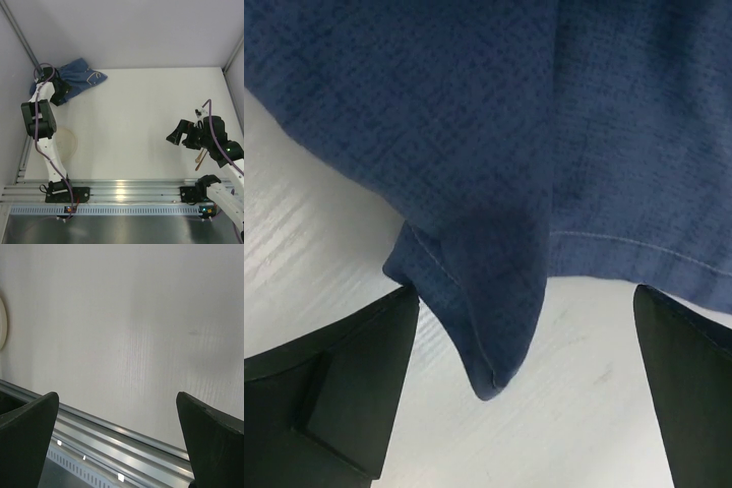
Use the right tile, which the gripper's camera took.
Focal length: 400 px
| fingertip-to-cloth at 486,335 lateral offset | 1.2 cm left. |
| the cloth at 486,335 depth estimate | 12.8 cm. |
